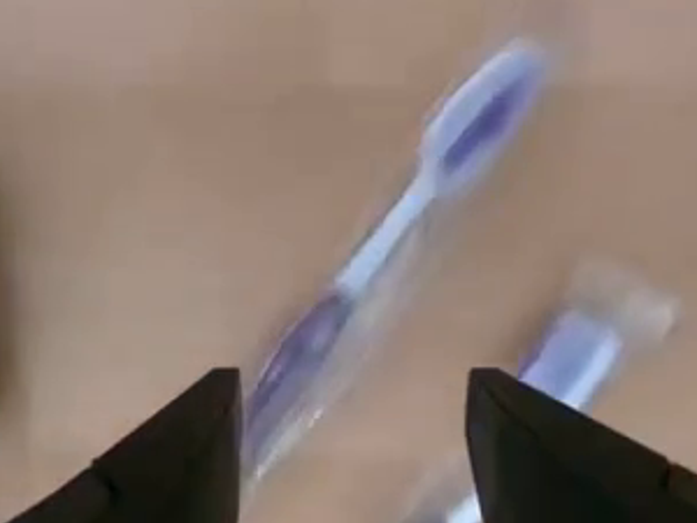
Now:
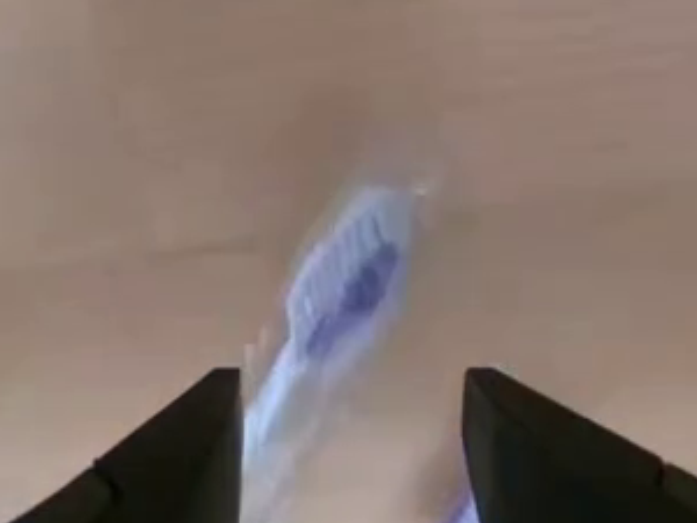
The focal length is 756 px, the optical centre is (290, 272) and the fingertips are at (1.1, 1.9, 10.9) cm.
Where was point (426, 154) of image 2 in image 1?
[561, 29]
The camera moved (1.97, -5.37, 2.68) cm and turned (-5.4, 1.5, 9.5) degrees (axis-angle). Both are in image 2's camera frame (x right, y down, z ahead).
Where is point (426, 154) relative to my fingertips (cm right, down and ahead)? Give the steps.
Same point in image 1: (561, 29)
Lens distortion: small
Without the rotation = (561, 29) rotated by (5.4, -1.5, -9.5) degrees = (498, -91)
Parallax in y = -91 − 154 = -245 px
Pixels from centre = -91 − 272 = -363 px
Depth = (focal length × move down − pixels from centre × move ahead) ÷ parallax = (756 × (-5.37) − (-363) × 2.68) ÷ (-245) = (-4059.72 − (-972.84)) ÷ (-245) = -3086.88 ÷ (-245) = 12.6 cm
Right of the camera = (x − centre x) × depth ÷ focal length = (426 − 290) × 12.6 ÷ 756 = 2.3 cm
Down from the camera = (y − centre y) × depth ÷ focal length = (154 − 272) × 12.6 ÷ 756 = -2.0 cm
Offset = (right, down, depth) − fingertips = (2.3, -2.0, 12.6) − (1.1, 1.9, 10.9) = (1.2, -3.9, 1.7) cm
Between the fingers? no
